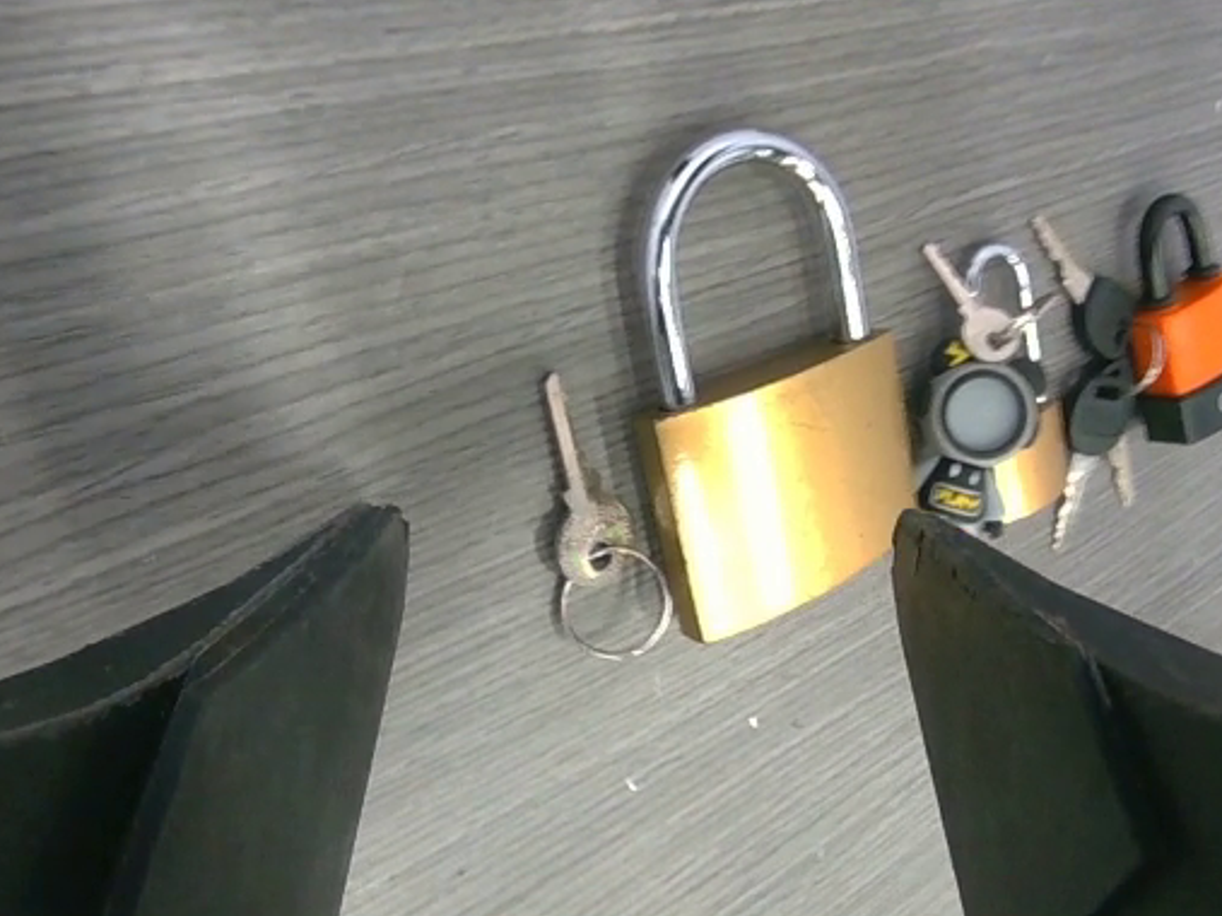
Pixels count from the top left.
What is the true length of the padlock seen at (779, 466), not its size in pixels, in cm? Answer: About 9.8 cm.
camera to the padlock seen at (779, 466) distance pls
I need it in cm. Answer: About 19.6 cm from the camera.
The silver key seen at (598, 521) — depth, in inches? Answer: Somewhere near 7.5 in.
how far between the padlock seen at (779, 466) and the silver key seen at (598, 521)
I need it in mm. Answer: I'd say 39 mm.
